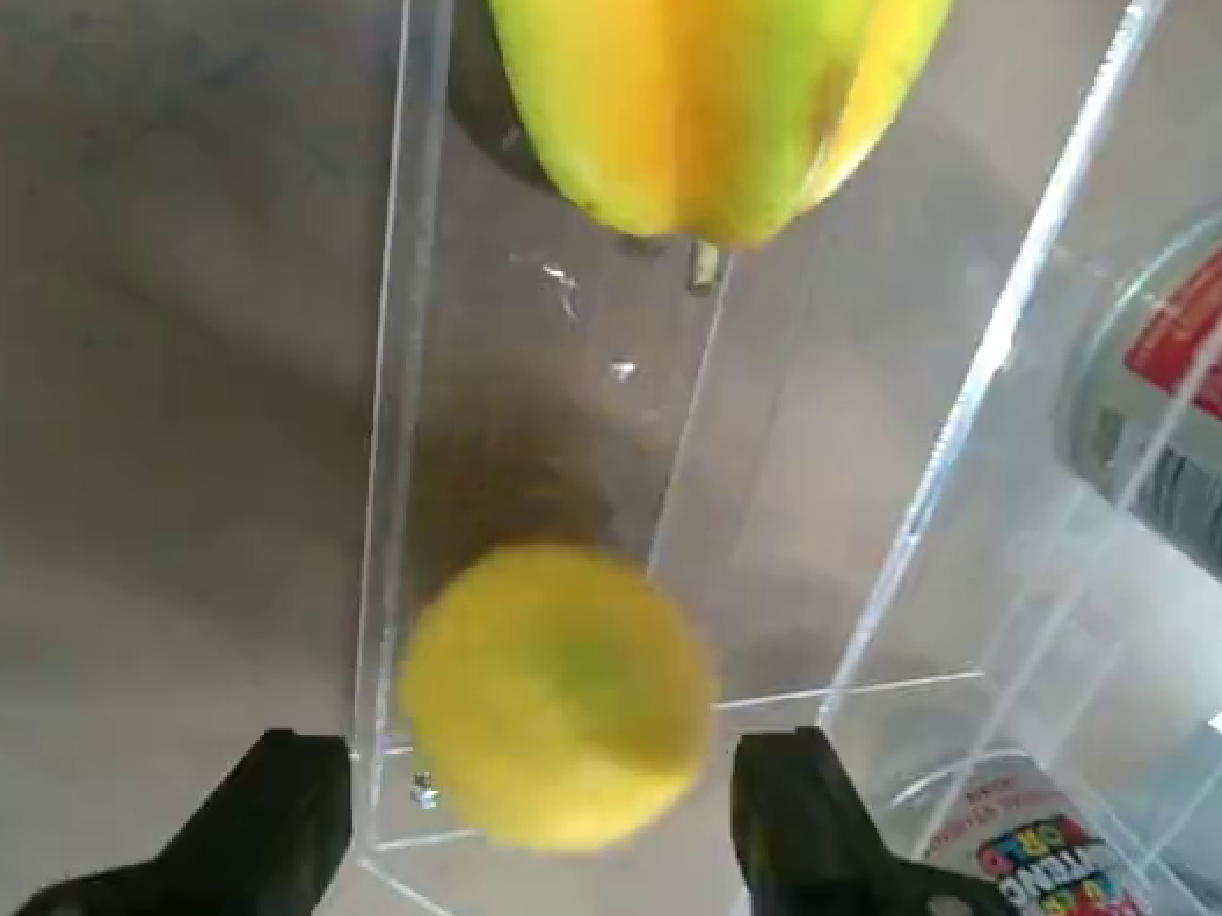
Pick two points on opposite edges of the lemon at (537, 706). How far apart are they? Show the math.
True size ~ 5.7 cm
Opposite edges: (431, 767), (687, 621)
Size in pixels = sqrt((687 - 431)**2 + (767 - 621)**2) = 295 px
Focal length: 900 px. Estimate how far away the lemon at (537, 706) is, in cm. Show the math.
Distance from the camera = focal length * true size / size in pixels = 900 * 5.7 / 295 = 17.4 cm
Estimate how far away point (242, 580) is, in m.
0.197
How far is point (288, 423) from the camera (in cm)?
18.0
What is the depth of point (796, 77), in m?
0.108
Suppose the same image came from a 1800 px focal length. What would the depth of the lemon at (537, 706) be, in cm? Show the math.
Distance from the camera = focal length * true size / size in pixels = 1800 * 5.7 / 295 = 34.8 cm
